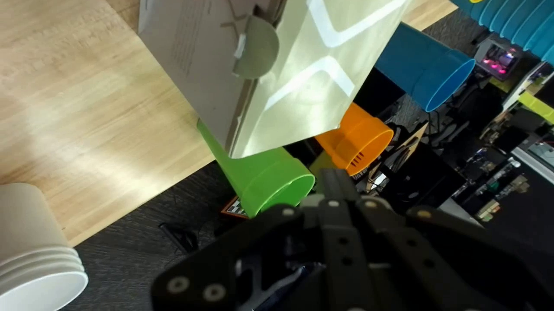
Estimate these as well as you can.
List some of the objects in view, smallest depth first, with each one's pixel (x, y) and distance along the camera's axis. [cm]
cardboard box: [262, 75]; 16.6 cm
white cup stack: [40, 271]; 25.6 cm
green plastic cup: [262, 181]; 33.2 cm
blue plastic cup: [537, 20]; 37.6 cm
blue plastic cup: [518, 18]; 38.6 cm
orange plastic cup: [360, 138]; 40.4 cm
blue plastic cup: [429, 71]; 42.2 cm

